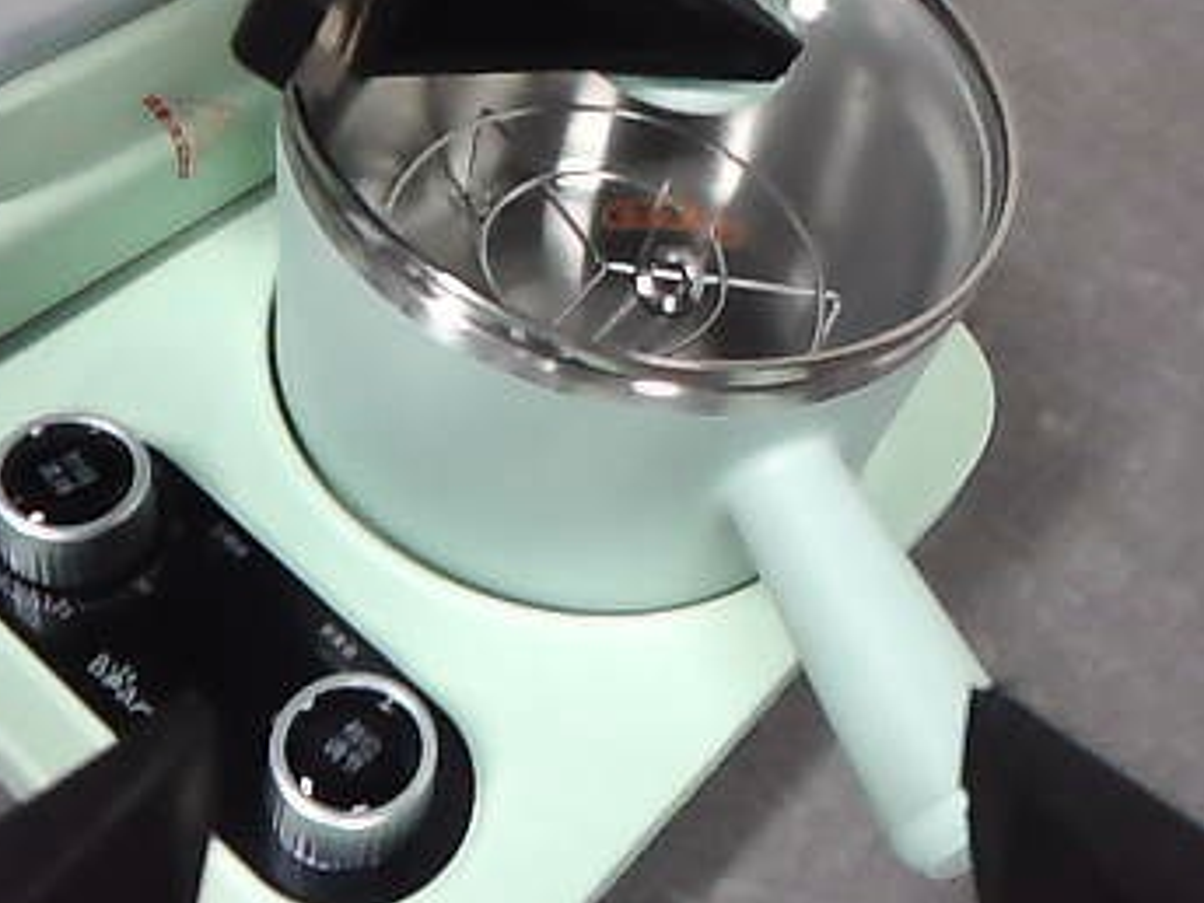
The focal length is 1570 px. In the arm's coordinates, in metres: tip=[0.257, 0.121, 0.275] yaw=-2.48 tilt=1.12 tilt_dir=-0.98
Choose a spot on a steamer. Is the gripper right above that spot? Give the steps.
Steamer: at (495, 446)
Going straight down, the gripper lands: below the picture
Gap right in the picture ≈ 0.001 m
Gap up in the picture ≈ 0.139 m
Picture right, in the arm's axes = (cos(yaw), sin(yaw)) = (cos(-2.48), sin(-2.48)) = (-0.789, -0.614)
Picture up, in the arm's axes = (-sin(yaw), cos(yaw)) = (0.614, -0.789)
Move = gap right · picture right + gap up · picture up = 0.001 · (-0.789, -0.614) + 0.139 · (0.614, -0.789) = (0.085, -0.110) m
New position = tip + move = (0.257, 0.121) + (0.085, -0.110) = (0.342, 0.011) m
Distance to move = √(0.085² + (-0.110)²) = 0.139 m
Lined up (within 0.02 m)? 0.139 ≥ 0.02, so no
